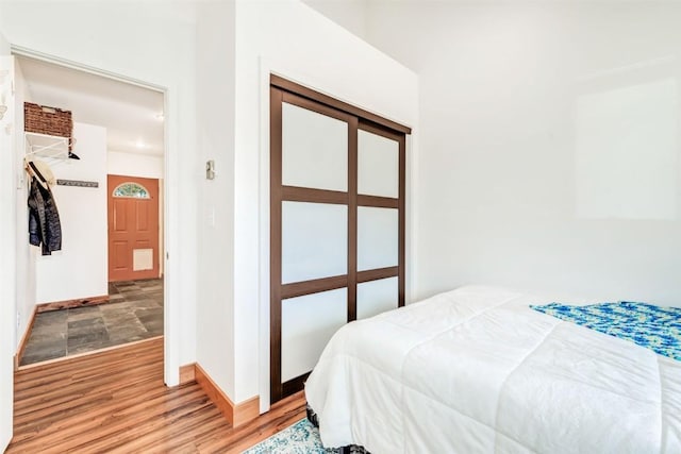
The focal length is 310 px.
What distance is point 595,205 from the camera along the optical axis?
2098mm

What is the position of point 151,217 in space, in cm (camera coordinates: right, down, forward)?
(-380, -19, 622)

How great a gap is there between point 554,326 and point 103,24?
10.2 feet

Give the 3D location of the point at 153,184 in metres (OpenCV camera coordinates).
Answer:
(-3.78, -0.86, 6.25)

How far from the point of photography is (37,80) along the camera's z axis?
2953 mm

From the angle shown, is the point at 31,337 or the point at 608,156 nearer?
the point at 608,156

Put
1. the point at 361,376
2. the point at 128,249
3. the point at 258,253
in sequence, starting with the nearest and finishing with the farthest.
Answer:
1. the point at 361,376
2. the point at 258,253
3. the point at 128,249

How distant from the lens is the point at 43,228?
3.33 meters

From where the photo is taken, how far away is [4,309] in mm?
1485

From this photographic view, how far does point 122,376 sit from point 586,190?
3.60m

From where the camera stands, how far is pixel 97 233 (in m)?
4.45

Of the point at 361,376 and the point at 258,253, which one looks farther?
the point at 258,253

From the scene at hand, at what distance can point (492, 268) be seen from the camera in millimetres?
2574

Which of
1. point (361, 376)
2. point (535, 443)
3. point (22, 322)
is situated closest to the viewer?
point (535, 443)

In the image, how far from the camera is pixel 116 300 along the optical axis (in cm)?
449

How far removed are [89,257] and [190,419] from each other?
147 inches

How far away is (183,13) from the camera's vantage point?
2.25 metres

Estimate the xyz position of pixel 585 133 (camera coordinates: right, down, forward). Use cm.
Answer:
(169, -65, 213)

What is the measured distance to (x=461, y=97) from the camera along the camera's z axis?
9.00 ft

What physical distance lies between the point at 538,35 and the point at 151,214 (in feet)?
21.9

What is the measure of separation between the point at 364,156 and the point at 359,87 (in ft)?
1.75

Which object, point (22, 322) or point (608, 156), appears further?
point (22, 322)

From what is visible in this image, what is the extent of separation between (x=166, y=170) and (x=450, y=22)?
2737 mm
